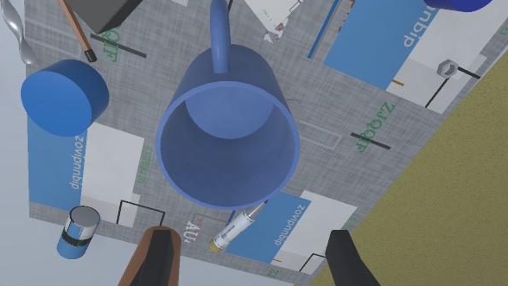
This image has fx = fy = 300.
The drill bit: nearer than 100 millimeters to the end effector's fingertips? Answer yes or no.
no
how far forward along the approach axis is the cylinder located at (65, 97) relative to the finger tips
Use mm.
145
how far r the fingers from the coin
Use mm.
190
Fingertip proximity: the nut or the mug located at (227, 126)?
mug
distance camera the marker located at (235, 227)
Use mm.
347
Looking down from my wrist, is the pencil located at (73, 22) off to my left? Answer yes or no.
yes
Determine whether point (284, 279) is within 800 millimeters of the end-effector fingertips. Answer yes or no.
yes
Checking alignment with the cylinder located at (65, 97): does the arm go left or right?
left
